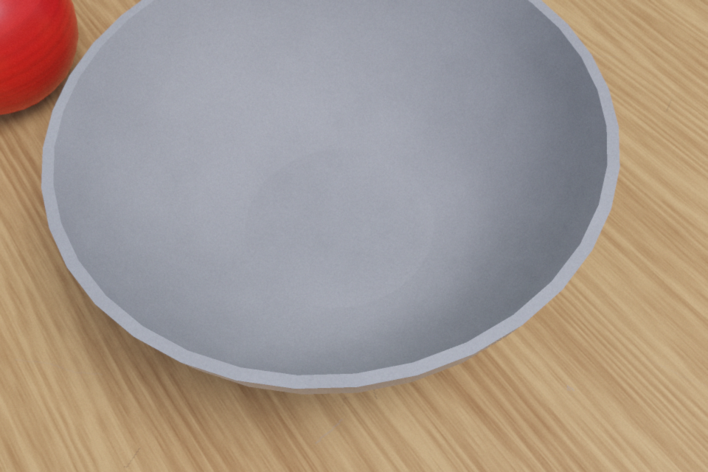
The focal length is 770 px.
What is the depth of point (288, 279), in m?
0.233
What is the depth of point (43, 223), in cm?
25.2
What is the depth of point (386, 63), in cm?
25.7
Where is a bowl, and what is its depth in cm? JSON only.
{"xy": [330, 181], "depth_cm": 25.2}
